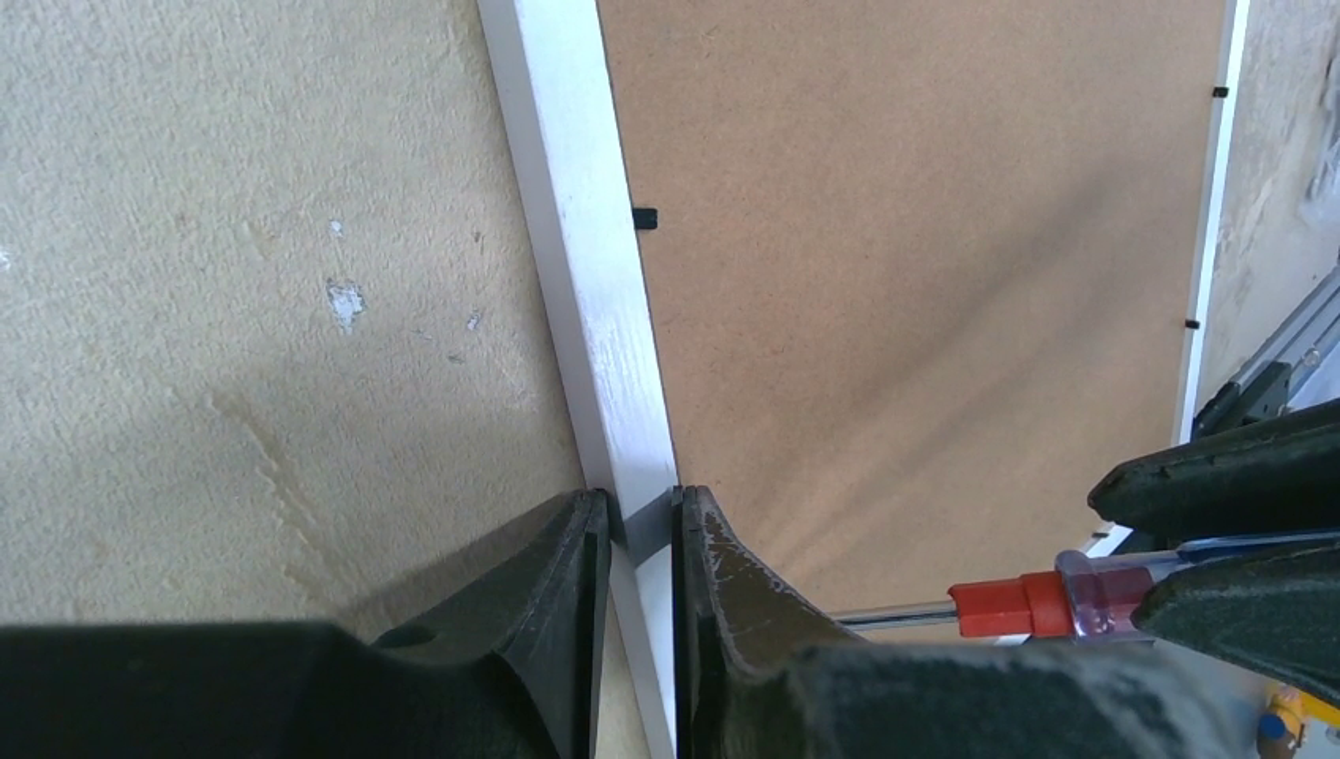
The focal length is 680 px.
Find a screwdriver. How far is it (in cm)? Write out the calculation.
Position in the image: (1072, 601)
Edge pixels: (1084, 554), (1092, 640)
Size in pixels = sqrt((1092 - 1084)**2 + (640 - 554)**2) = 86 px
True size ~ 1.7 cm
Depth = focal length * true size / size in pixels = 680 * 1.7 / 86 = 13.4 cm
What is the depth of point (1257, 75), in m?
0.344
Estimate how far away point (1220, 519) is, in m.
0.134
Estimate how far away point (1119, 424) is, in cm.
30.3
